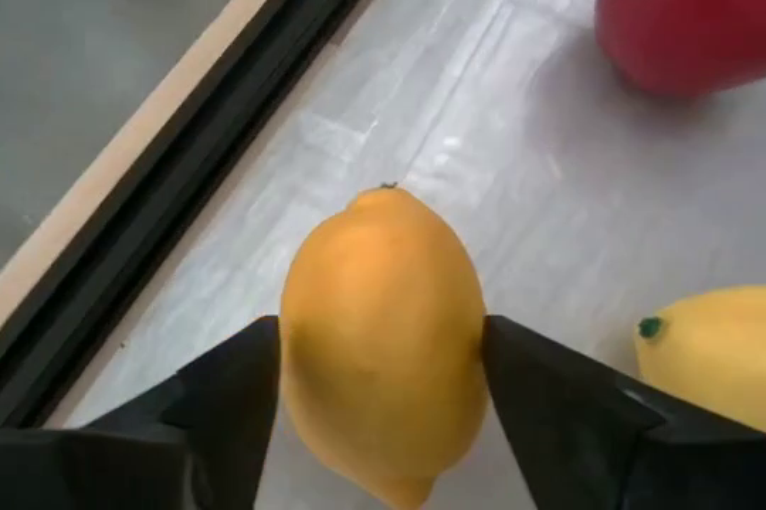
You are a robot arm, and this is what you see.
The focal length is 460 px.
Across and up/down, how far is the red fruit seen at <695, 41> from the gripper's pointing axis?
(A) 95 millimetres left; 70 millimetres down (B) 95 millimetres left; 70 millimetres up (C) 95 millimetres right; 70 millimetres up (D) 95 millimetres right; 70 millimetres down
(C) 95 millimetres right; 70 millimetres up
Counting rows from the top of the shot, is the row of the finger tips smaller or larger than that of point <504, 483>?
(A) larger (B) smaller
(B) smaller
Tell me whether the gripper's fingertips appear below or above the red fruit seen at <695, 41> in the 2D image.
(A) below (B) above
(A) below
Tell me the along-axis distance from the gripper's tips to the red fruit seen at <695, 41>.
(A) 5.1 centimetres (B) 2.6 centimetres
(A) 5.1 centimetres
